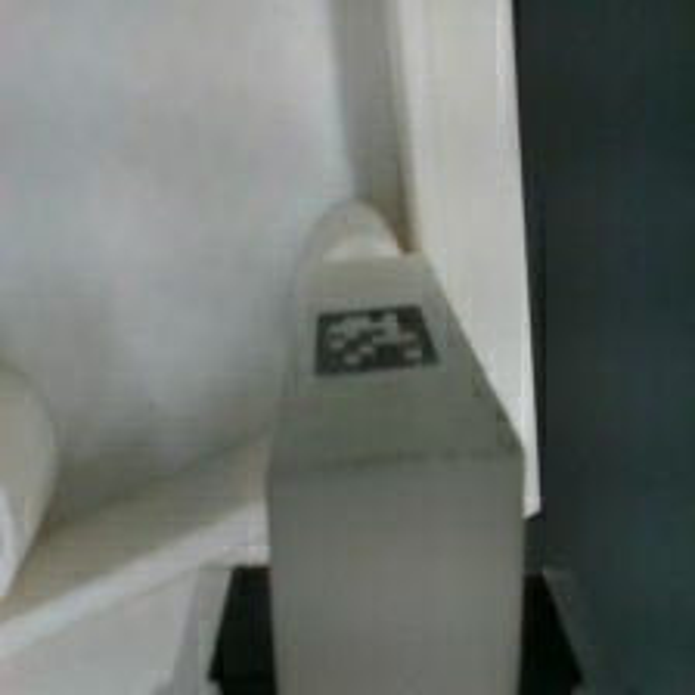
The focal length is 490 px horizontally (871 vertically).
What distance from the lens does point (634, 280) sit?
0.170 meters

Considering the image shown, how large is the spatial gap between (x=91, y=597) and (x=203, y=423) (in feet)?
0.138

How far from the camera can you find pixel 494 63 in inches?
4.84

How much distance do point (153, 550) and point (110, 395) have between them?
3.5 cm

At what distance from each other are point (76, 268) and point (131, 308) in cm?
1.7

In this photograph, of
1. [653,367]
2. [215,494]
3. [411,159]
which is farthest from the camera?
[653,367]

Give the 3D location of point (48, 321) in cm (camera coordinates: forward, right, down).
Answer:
(15.1, -9.3, -0.4)

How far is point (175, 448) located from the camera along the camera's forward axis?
0.163 m

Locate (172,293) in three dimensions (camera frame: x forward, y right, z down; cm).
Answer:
(15.3, -5.6, -0.9)

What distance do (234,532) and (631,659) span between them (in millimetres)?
166

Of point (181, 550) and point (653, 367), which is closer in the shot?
point (181, 550)

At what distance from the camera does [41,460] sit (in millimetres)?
150

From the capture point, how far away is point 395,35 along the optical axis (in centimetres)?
12.7

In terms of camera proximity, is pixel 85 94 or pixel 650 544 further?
pixel 650 544

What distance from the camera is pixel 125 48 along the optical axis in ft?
0.454

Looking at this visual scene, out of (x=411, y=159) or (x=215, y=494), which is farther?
(x=215, y=494)

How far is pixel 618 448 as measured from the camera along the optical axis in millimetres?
182

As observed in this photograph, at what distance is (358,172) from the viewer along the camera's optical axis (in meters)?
0.151

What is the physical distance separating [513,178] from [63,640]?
5.76 inches

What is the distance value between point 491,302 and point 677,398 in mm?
94

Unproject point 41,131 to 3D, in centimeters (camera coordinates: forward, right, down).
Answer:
(14.0, -8.9, -3.4)

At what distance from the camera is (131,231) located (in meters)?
0.148

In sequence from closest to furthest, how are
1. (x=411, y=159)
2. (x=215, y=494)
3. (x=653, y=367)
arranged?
1. (x=411, y=159)
2. (x=215, y=494)
3. (x=653, y=367)
